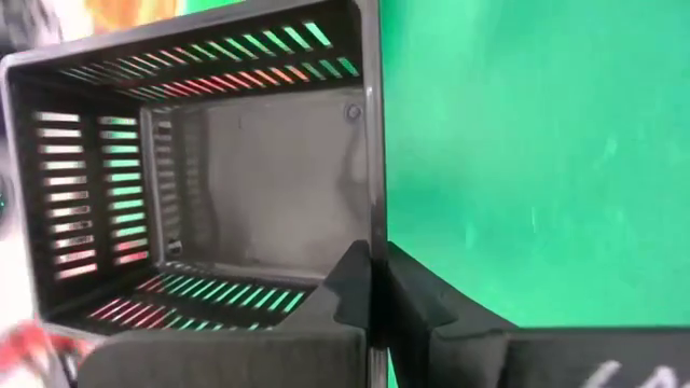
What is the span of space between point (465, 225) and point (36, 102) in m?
0.277

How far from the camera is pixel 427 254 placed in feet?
0.943

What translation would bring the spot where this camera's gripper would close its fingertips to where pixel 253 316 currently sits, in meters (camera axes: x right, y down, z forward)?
(-0.056, 0.038, 0.059)

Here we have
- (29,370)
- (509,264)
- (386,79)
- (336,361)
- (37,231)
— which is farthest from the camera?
(29,370)

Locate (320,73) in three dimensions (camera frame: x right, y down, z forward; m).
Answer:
(-0.012, -0.057, 0.160)

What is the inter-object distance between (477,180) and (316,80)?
16.3 cm

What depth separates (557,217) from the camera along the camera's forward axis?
25.4 centimetres

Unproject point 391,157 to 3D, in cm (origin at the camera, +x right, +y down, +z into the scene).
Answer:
(3.8, -3.4, 29.9)

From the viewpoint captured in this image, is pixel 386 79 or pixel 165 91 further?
pixel 386 79

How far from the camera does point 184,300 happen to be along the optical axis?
7.30 inches

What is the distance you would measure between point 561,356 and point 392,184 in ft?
0.871

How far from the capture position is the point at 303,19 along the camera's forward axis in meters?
0.115

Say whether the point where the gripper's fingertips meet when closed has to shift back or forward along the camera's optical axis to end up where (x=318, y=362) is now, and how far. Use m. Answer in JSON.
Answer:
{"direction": "back", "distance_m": 0.074}

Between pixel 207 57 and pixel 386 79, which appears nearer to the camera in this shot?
pixel 207 57

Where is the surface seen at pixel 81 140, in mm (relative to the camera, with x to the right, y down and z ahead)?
(-144, -31, 187)

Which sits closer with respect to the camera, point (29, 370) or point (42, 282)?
point (42, 282)

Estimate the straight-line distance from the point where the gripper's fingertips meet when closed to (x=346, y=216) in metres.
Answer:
0.071

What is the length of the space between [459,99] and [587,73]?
0.088 metres

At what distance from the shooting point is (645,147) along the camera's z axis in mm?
235

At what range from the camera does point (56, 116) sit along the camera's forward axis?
177 mm

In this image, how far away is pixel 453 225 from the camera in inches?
11.03

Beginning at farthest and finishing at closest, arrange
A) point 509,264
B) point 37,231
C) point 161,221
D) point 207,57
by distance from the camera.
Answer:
point 509,264 > point 161,221 > point 37,231 > point 207,57

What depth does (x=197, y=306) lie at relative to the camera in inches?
7.04

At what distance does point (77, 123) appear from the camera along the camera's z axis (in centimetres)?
18.6

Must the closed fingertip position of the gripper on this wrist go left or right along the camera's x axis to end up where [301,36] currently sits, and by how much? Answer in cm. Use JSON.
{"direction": "left", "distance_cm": 2.7}

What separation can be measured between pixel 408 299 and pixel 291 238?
0.128 meters

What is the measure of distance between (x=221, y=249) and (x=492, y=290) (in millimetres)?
201
